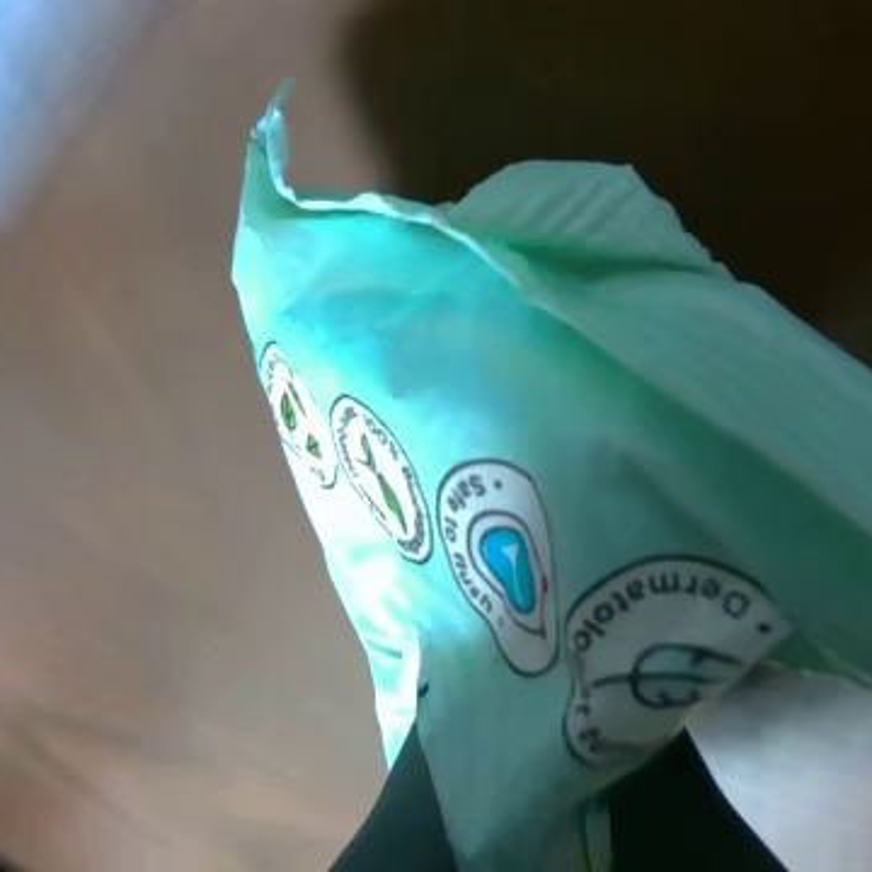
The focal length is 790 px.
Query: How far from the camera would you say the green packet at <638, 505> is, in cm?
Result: 6.4 centimetres
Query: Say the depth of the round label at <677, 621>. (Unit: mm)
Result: 63 millimetres
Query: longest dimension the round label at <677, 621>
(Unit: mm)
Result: 18 millimetres
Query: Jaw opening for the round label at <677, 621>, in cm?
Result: 1.2 centimetres
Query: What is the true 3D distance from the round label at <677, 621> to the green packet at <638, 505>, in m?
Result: 0.010 metres
